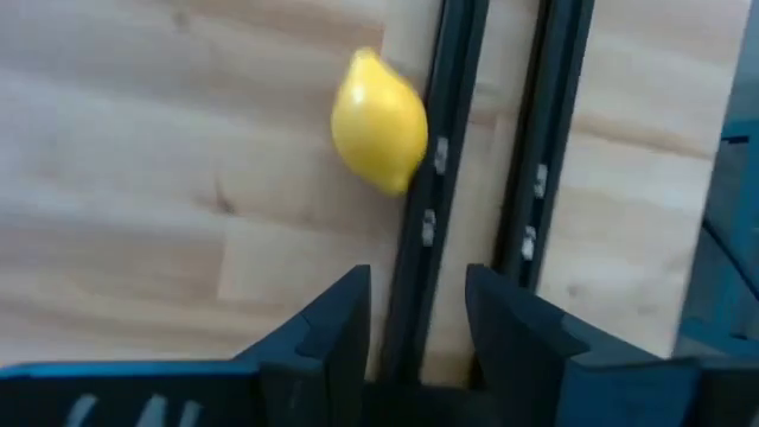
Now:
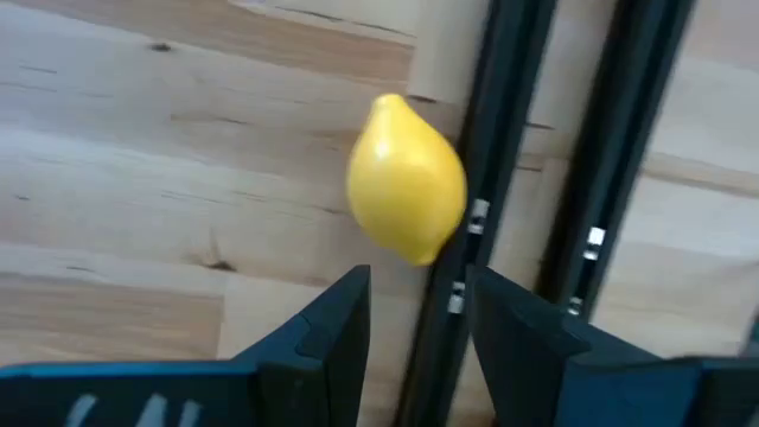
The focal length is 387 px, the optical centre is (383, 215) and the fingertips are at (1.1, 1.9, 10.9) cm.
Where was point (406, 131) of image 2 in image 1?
[378, 78]
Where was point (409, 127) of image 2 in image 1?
[381, 75]
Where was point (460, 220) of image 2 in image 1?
[426, 160]
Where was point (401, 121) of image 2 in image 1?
[374, 70]
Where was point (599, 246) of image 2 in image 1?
[543, 183]
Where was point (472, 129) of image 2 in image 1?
[432, 84]
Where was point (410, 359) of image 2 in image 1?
[391, 292]
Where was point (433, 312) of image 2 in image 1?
[409, 243]
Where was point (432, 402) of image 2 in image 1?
[409, 337]
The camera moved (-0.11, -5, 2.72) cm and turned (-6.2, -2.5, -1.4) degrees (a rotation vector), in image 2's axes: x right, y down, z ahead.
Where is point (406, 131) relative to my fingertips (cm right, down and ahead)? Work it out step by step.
Same point in image 1: (378, 78)
Lens distortion: small
With the camera's turn undone = (378, 78) rotated by (6.2, 2.5, 1.4) degrees = (399, 29)
Shift in y = 29 - 131 = -102 px
Pixels from centre = 29 - 215 = -186 px
Depth = (focal length * move down - pixels from centre * move ahead) / shift = (387 * (-5) - (-186) * 2.72) / (-102) = (-1935 - (-505.92)) / (-102) = -1429.08 / (-102) = 14.0 cm
Right of the camera = (x - centre x) * depth / focal length = (406 - 383) * 14.0 / 387 = 0.8 cm
Down from the camera = (y - centre y) * depth / focal length = (131 - 215) * 14.0 / 387 = -3.0 cm
From the fingertips = (right, down, depth) - fingertips = (0.8, -3.0, 14.0) - (1.1, 1.9, 10.9) = (-0.3, -4.9, 3.1) cm
Between the fingers? no
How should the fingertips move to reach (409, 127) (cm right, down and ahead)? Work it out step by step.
Same point in image 1: (381, 75)
Lens distortion: small
With the camera's turn undone = (381, 75) rotated by (6.2, 2.5, 1.4) degrees = (402, 26)
Shift in y = 26 - 127 = -101 px
Pixels from centre = 26 - 215 = -189 px
Depth = (focal length * move down - pixels from centre * move ahead) / shift = (387 * (-5) - (-189) * 2.72) / (-101) = (-1935 - (-514.08)) / (-101) = -1420.92 / (-101) = 14.1 cm
Right of the camera = (x - centre x) * depth / focal length = (409 - 383) * 14.1 / 387 = 0.9 cm
Down from the camera = (y - centre y) * depth / focal length = (127 - 215) * 14.1 / 387 = -3.2 cm
From the fingertips = (right, down, depth) - fingertips = (0.9, -3.2, 14.1) - (1.1, 1.9, 10.9) = (-0.2, -5.1, 3.2) cm
Between the fingers? no
